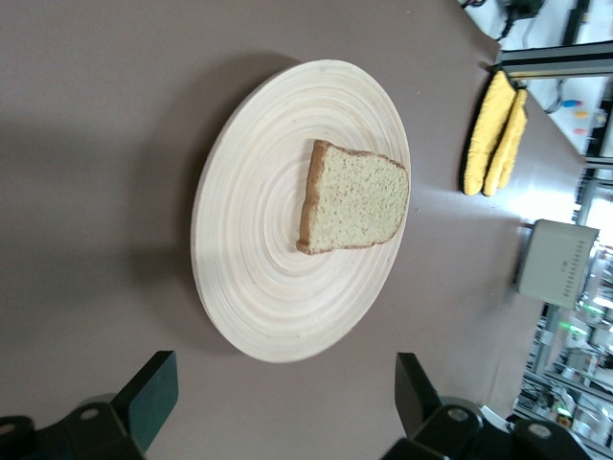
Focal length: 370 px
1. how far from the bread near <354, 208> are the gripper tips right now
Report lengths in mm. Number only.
271
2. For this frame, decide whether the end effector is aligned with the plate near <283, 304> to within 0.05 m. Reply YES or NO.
YES
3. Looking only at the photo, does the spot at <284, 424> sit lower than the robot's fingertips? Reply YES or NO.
YES
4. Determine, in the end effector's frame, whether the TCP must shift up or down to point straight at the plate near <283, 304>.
down
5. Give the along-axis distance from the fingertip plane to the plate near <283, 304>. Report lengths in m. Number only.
0.224
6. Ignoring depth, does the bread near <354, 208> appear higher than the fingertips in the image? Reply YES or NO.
YES
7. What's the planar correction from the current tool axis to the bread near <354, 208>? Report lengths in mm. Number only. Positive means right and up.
60, 69
